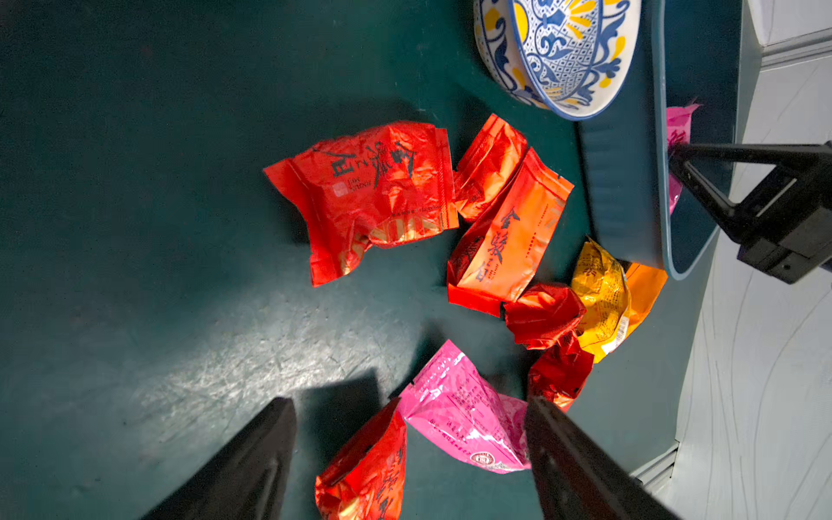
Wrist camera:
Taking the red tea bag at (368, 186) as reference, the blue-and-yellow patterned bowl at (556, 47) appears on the right side in the photo.
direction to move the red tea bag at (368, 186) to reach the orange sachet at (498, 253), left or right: right
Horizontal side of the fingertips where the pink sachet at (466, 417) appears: right
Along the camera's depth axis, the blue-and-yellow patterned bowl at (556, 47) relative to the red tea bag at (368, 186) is farther.
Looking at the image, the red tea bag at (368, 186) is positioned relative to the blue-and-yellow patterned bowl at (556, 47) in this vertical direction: down.
